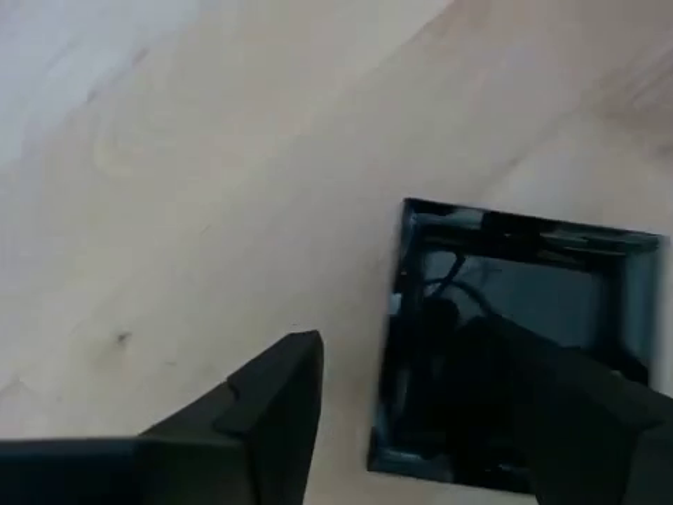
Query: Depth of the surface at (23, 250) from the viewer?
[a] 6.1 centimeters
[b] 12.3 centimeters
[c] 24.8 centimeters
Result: b
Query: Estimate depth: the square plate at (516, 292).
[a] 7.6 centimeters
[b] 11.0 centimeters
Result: b
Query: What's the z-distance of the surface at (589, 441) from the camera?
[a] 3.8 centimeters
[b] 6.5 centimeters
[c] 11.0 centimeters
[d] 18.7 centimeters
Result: b
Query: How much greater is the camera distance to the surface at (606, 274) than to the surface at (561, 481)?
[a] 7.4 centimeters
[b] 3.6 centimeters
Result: b
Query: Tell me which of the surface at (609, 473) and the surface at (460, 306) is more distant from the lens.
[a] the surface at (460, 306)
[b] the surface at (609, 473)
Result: a
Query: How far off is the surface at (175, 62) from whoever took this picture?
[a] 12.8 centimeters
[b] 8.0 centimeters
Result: a
